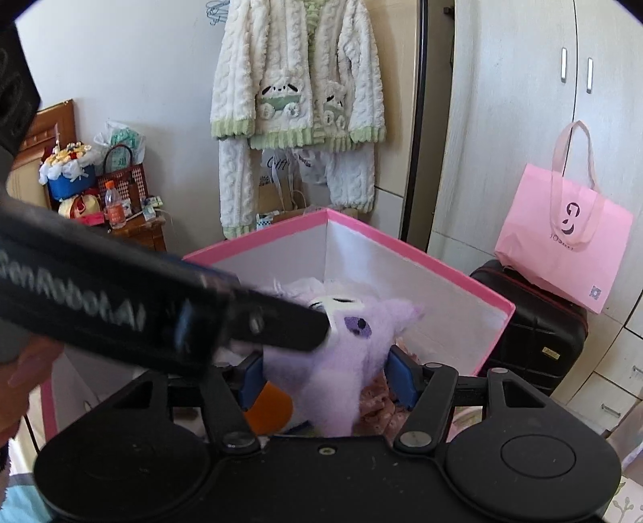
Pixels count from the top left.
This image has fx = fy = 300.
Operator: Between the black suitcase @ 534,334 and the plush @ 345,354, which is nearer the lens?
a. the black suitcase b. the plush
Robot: b. the plush
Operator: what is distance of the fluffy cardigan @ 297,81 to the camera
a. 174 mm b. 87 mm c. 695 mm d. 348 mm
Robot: c. 695 mm
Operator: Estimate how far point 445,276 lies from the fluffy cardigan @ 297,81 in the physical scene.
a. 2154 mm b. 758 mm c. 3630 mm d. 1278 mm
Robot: b. 758 mm
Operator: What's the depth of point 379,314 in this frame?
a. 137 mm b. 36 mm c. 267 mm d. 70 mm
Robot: a. 137 mm
